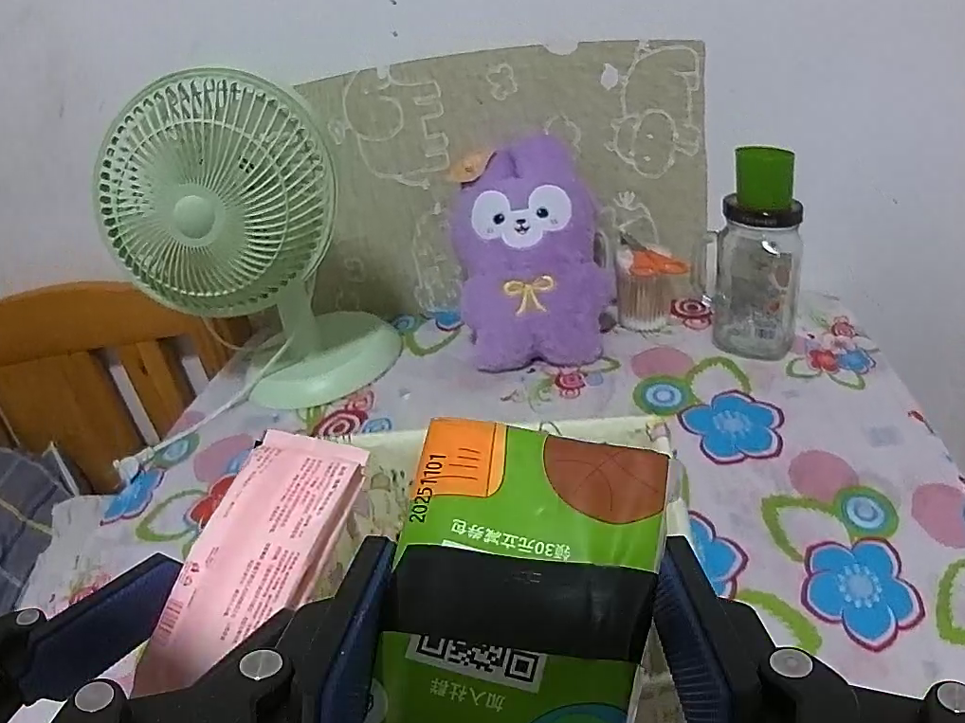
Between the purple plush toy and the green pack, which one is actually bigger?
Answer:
purple plush toy
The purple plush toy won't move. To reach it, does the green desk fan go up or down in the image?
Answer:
down
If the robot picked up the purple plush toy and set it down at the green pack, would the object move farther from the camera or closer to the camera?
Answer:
closer
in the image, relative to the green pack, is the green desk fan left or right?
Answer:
left
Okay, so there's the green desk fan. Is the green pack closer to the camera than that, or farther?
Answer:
closer
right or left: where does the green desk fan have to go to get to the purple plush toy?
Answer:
right
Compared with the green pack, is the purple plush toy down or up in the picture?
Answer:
up
